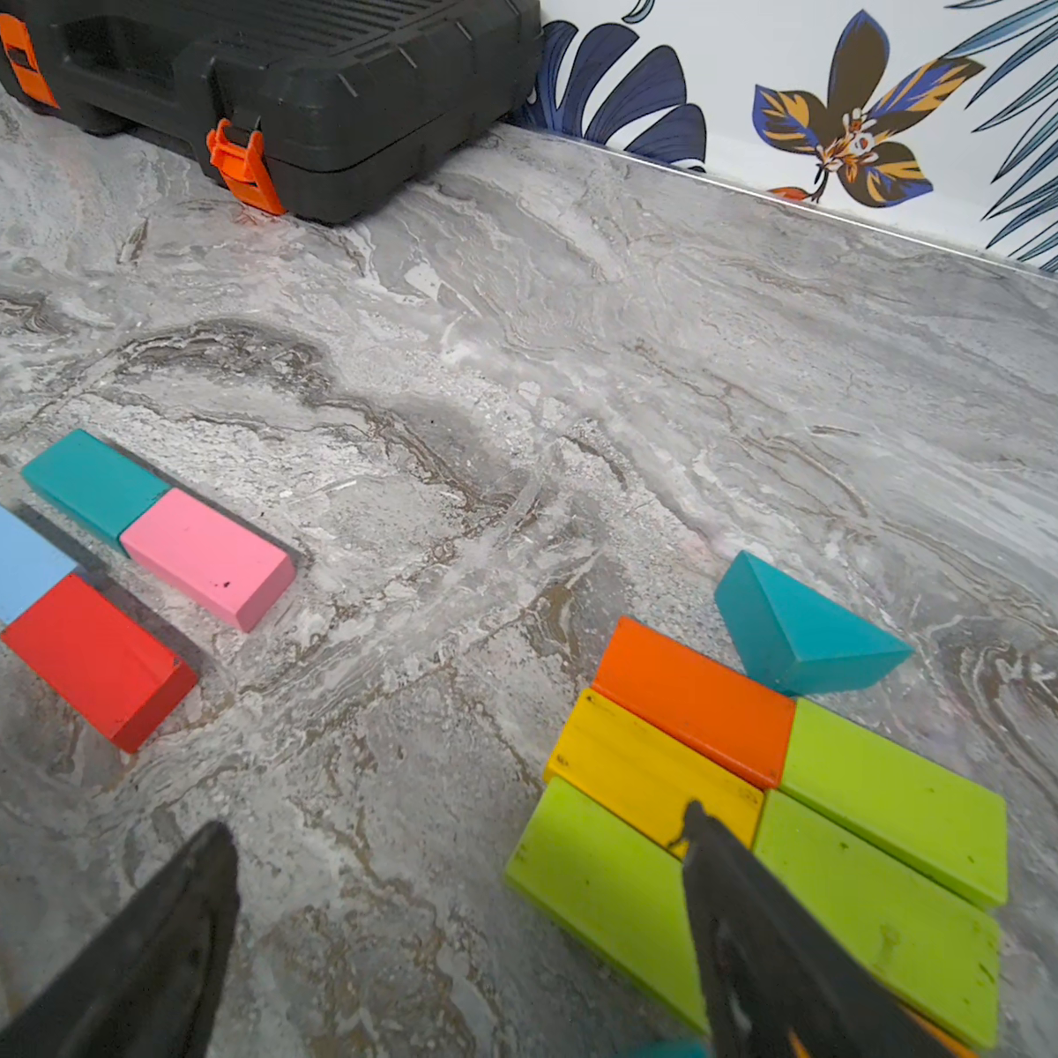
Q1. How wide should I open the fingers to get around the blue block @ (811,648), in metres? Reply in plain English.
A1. A grasp on the blue block @ (811,648) requires a jaw opening of about 0.034m.

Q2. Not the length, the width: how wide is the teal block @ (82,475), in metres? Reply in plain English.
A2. The breadth of the teal block @ (82,475) is about 0.031m.

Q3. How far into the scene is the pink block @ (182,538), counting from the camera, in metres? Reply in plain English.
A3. The picture puts the pink block @ (182,538) at a depth of 0.225m.

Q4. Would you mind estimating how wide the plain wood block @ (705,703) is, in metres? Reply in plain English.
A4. To grasp the plain wood block @ (705,703), the gripper must open about 0.029m.

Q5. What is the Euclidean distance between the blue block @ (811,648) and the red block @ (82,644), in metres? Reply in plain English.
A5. The red block @ (82,644) lies at a distance from the blue block @ (811,648) of about 0.239m.

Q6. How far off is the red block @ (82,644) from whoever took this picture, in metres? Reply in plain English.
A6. The distance between the camera and the red block @ (82,644) comes out to 0.197m.

